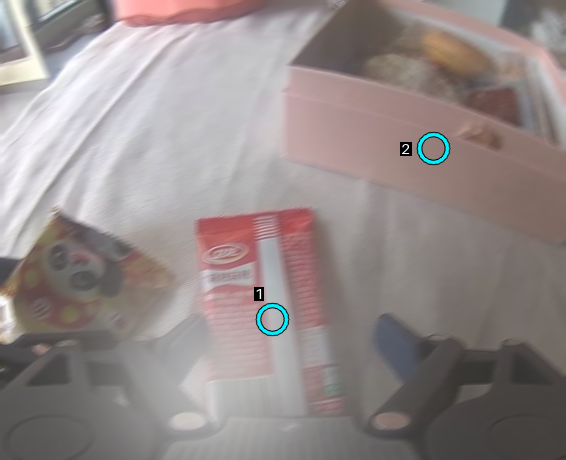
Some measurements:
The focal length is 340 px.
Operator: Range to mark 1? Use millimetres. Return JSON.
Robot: {"result_mm": 151}
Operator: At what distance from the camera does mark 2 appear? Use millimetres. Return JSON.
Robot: {"result_mm": 170}
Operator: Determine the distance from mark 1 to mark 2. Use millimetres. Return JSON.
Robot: {"result_mm": 122}
